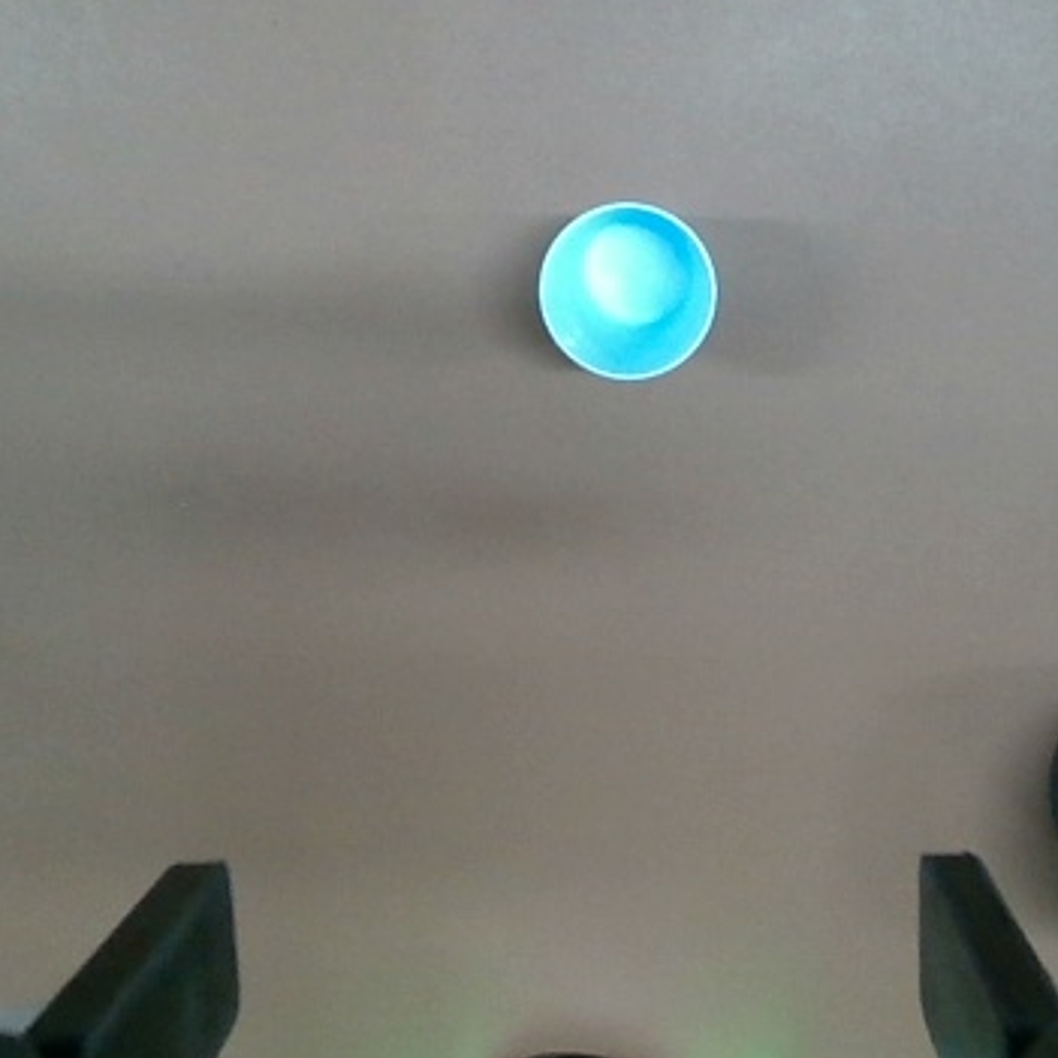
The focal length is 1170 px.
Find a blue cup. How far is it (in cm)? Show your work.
Pixel: (628, 284)
Edges: (628, 203), (628, 378)
Apparent size = 378 - 203 = 175 px
Actual size ~ 8.0 cm
Depth = focal length * actual size / apparent size = 1170 * 8.0 / 175 = 53.5 cm
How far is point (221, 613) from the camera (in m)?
0.642
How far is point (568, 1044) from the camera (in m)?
0.711
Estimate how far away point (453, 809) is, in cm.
66.9
